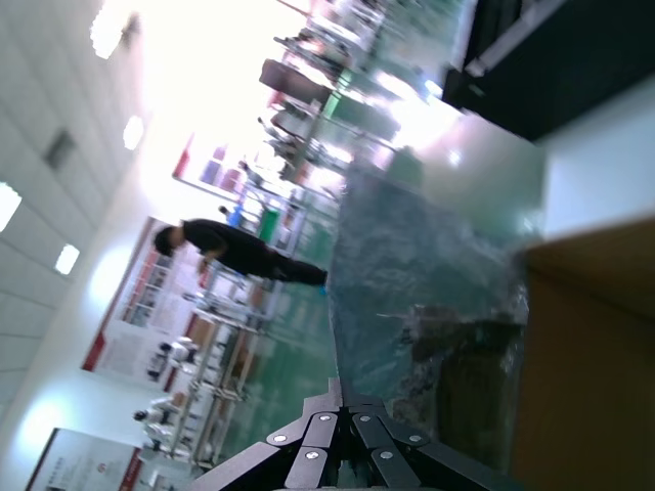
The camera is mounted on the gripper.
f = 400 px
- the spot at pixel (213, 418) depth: 601.6 centimeters
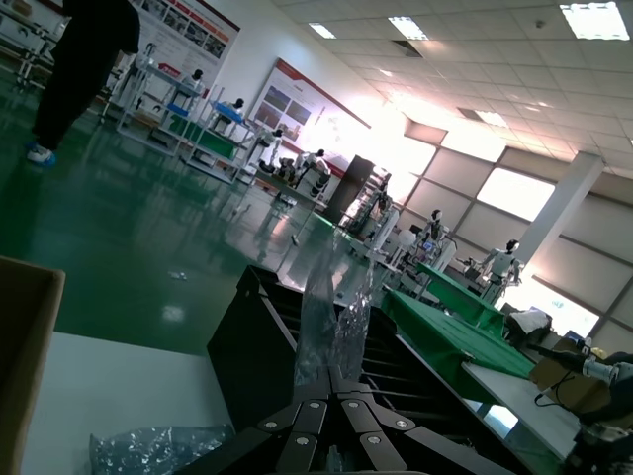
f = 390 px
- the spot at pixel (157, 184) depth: 456.4 centimeters
